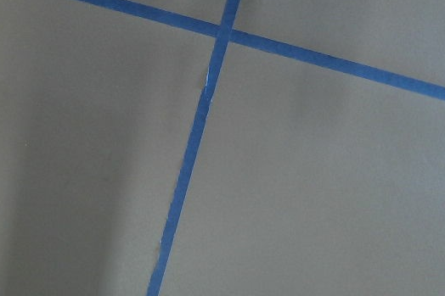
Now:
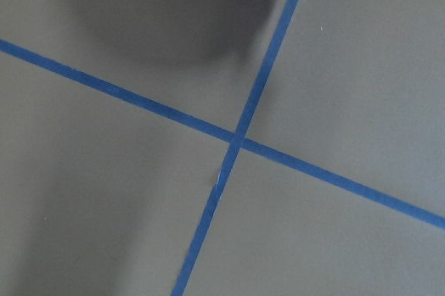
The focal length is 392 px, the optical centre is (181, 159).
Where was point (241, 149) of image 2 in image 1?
[229, 43]
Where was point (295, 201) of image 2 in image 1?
[295, 94]
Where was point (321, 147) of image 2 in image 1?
[320, 29]
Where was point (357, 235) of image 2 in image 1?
[368, 124]
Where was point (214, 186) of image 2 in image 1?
[203, 88]
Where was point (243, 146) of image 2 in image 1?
[231, 39]
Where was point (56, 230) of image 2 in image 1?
[40, 156]
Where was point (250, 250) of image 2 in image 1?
[250, 154]
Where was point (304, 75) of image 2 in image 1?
out of view
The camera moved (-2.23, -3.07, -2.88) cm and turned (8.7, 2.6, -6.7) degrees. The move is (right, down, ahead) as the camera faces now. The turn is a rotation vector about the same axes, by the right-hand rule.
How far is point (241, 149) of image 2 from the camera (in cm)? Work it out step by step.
Same point in image 1: (229, 43)
Lens distortion: small
Without the rotation = (229, 43) rotated by (-8.7, -2.6, 6.7) degrees = (219, 111)
Parallax in y = 111 - 149 = -38 px
Pixels from centre = 111 - 159 = -48 px
Depth = (focal length · move down - pixels from centre · move ahead) / parallax = (392 · (-3.07) - (-48) · (-2.88)) / (-38) = (-1203.44 - 138.24) / (-38) = -1341.68 / (-38) = 35.3 cm
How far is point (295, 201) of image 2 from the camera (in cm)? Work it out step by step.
Same point in image 1: (295, 94)
Lens distortion: small
Without the rotation = (295, 94) rotated by (-8.7, -2.6, 6.7) degrees = (278, 167)
Parallax in y = 167 - 201 = -34 px
Pixels from centre = 167 - 159 = 8 px
Depth = (focal length · move down - pixels from centre · move ahead) / parallax = (392 · (-3.07) - 8 · (-2.88)) / (-34) = (-1203.44 - (-23.04)) / (-34) = -1180.4 / (-34) = 34.7 cm
